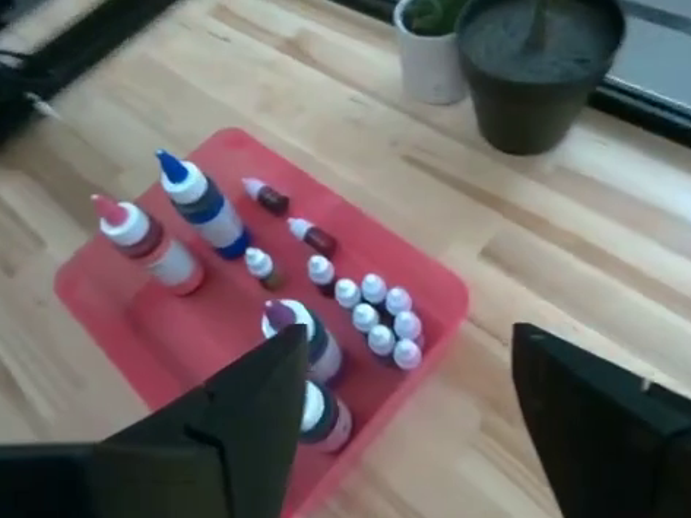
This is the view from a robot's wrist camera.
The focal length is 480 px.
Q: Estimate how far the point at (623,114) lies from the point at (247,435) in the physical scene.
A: ~0.445 meters
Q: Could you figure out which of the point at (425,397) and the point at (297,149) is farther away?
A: The point at (297,149)
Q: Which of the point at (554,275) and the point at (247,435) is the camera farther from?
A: The point at (554,275)
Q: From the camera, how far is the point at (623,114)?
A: ~0.399 meters
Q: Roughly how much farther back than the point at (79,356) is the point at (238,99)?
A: ~0.106 meters
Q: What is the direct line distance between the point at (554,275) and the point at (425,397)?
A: ~0.135 meters
